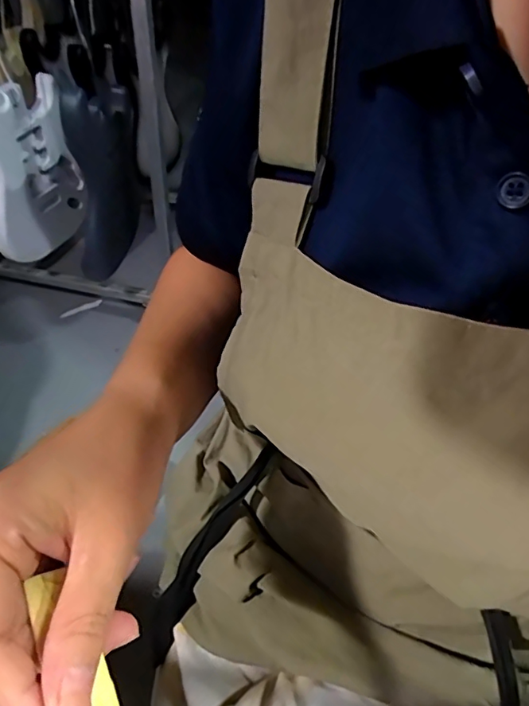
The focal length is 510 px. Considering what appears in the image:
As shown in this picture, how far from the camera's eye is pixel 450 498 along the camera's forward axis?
18.6cm

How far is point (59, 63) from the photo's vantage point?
1305 mm

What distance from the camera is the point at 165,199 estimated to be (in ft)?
3.880

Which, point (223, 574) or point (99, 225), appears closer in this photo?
point (223, 574)

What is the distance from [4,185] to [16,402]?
0.501 metres

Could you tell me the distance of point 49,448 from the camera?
193 mm

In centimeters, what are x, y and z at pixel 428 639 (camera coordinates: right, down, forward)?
(10.3, 18.0, 31.4)

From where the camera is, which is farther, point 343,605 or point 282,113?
point 343,605

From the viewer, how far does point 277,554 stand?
1.181 ft

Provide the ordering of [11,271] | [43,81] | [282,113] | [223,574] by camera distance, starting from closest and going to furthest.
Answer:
[282,113] < [223,574] < [43,81] < [11,271]

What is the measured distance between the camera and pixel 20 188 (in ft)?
3.599

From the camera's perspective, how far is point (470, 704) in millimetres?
300

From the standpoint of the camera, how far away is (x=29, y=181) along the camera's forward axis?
3.654 ft

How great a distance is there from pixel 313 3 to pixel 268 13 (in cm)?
1.8

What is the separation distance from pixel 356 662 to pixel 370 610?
0.035 metres

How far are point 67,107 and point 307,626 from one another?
0.920m

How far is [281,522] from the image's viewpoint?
36.1 cm

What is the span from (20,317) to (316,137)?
141.1 cm

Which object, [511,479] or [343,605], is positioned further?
[343,605]

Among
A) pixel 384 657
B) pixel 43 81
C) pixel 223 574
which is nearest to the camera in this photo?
pixel 384 657

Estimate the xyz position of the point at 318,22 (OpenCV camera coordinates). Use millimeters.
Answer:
(19, -116, 182)

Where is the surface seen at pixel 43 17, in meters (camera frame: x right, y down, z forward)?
(-0.578, -0.875, 1.337)

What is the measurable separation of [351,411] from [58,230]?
1.271m
